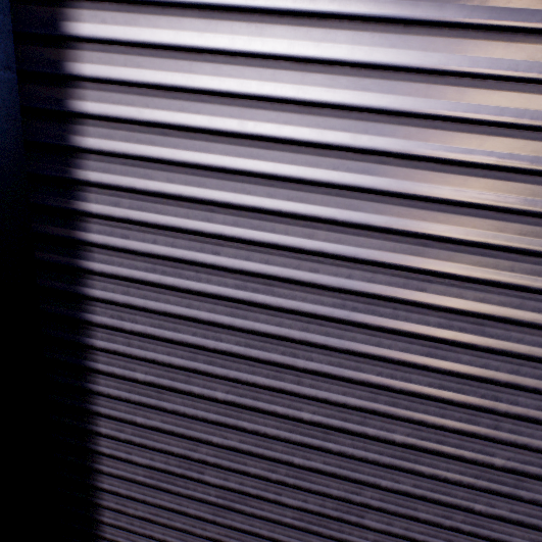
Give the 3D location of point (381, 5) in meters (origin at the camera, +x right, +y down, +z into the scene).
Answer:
(0.36, -0.86, 1.01)

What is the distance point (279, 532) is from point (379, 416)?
3.08 ft

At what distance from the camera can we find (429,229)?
118 centimetres

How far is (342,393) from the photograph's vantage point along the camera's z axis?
147 cm

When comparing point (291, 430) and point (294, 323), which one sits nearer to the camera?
point (294, 323)

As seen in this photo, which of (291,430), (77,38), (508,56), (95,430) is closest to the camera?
(508,56)

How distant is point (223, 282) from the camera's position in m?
1.44

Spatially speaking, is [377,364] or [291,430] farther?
[291,430]

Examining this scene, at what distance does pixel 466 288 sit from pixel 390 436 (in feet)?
2.50

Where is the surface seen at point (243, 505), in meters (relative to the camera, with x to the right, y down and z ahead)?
(-0.14, 1.26, 1.82)

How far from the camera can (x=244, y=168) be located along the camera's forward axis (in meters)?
1.26

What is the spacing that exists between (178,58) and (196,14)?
158mm

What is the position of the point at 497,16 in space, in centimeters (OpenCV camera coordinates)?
(70, -79, 95)

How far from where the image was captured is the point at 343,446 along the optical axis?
1.56 metres

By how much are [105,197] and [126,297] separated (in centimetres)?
46

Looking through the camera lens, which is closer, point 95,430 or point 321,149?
point 321,149

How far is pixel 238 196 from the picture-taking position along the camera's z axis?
1304mm

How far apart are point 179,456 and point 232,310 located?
3.07ft

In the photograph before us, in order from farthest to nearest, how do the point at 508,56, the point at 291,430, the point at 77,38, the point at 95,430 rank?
1. the point at 95,430
2. the point at 291,430
3. the point at 77,38
4. the point at 508,56

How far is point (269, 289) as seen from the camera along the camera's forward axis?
1397 mm

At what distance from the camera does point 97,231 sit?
149 cm

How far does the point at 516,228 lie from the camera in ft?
3.67

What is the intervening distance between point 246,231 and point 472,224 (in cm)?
85
